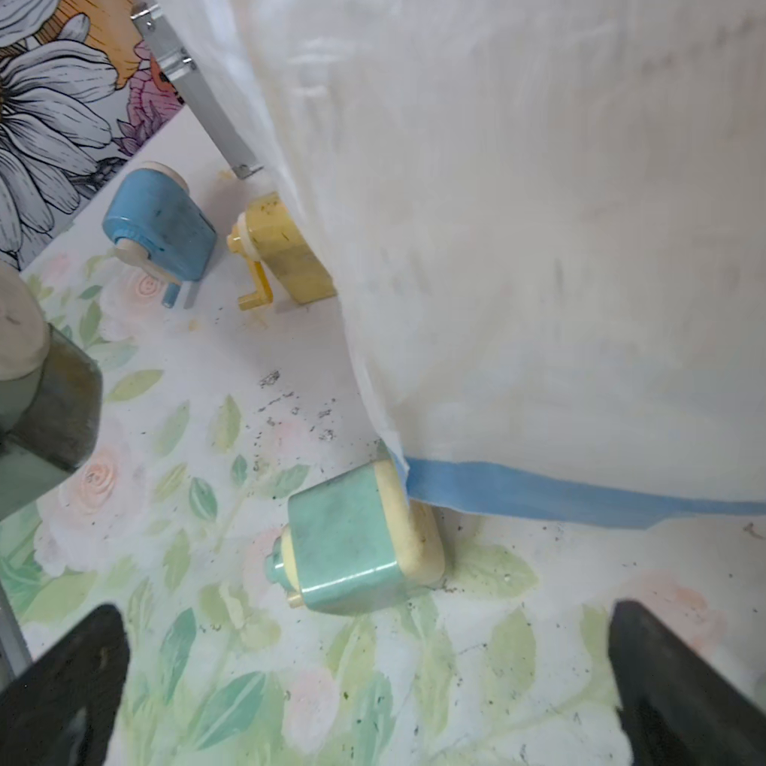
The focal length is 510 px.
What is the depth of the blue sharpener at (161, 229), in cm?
41.5
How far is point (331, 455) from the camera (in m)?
0.35
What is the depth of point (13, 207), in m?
0.58
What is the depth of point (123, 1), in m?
0.57
